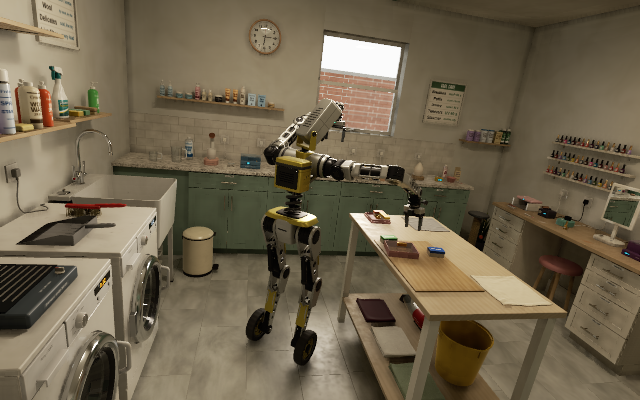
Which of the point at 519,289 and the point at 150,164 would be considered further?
the point at 150,164

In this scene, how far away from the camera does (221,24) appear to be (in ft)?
10.39

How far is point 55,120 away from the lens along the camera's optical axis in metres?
1.86

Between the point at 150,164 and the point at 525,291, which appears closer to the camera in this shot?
the point at 525,291

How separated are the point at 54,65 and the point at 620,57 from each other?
410.5 cm

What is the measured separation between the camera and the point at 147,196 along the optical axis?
2614 millimetres

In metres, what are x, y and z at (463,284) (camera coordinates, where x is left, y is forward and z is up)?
(-0.643, 1.553, -0.378)

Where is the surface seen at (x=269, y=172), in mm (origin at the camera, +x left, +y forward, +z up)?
(464, 3187, 253)

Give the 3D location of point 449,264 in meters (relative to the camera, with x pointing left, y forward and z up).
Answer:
(-0.650, 1.740, -0.324)

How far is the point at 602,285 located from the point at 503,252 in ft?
3.14

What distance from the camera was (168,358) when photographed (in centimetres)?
205.0

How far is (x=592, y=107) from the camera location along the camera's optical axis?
306.4 cm

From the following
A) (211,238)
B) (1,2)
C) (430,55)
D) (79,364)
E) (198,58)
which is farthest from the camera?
(430,55)

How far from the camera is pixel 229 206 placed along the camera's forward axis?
3.20m

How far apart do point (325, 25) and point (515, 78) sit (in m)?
2.21

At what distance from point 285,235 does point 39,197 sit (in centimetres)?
137.0

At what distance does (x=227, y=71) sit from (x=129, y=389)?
267.6 centimetres

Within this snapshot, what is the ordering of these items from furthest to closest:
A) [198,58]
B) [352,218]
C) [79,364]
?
1. [198,58]
2. [352,218]
3. [79,364]

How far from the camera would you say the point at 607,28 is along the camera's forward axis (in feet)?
9.75

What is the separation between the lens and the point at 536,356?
151.2cm

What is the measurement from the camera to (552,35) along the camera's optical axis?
11.529 feet

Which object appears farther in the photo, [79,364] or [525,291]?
[525,291]

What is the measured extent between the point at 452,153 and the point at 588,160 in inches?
49.92
